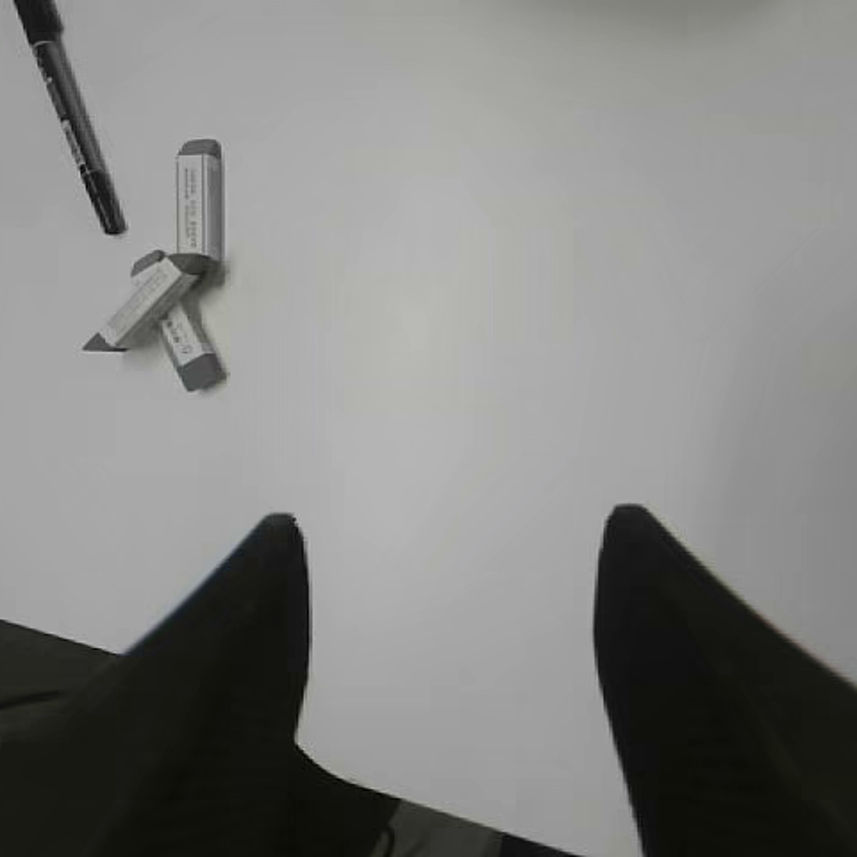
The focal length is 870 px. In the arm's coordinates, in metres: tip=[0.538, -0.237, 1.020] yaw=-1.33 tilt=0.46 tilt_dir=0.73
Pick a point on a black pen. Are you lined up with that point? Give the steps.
Black pen: pixel (95, 179)
Where the gripper would land: (575, 445)
Gap right in the picture ≈ -0.207 m
Gap up in the picture ≈ 0.113 m
Picture right, in the arm's axes = (cos(yaw), sin(yaw)) = (cos(-1.33), sin(-1.33)) = (0.238, -0.971)
Picture up, in the arm's axes = (-sin(yaw), cos(yaw)) = (0.971, 0.238)
Move = gap right * picture right + gap up * picture up = -0.207 * (0.238, -0.971) + 0.113 * (0.971, 0.238) = (0.060, 0.228) m
New position = tip + move = (0.538, -0.237) + (0.060, 0.228) = (0.598, -0.009) m
Length of the move = sqrt(0.060^2 + 0.228^2) = 0.236 m
Lined up (within 0.02 m)? 0.236 >= 0.02, so no
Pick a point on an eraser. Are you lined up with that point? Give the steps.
Eraser: pixel (163, 277)
Where the gripper would land: (575, 445)
Gap right in the picture ≈ -0.166 m
Gap up in the picture ≈ 0.067 m
Picture right, in the arm's axes = (cos(yaw), sin(yaw)) = (cos(-1.33), sin(-1.33)) = (0.238, -0.971)
Picture up, in the arm's axes = (-sin(yaw), cos(yaw)) = (0.971, 0.238)
Move = gap right * picture right + gap up * picture up = -0.166 * (0.238, -0.971) + 0.067 * (0.971, 0.238) = (0.026, 0.177) m
New position = tip + move = (0.538, -0.237) + (0.026, 0.177) = (0.564, -0.060) m
Length of the move = sqrt(0.026^2 + 0.177^2) = 0.179 m
Lined up (within 0.02 m)? 0.179 >= 0.02, so no
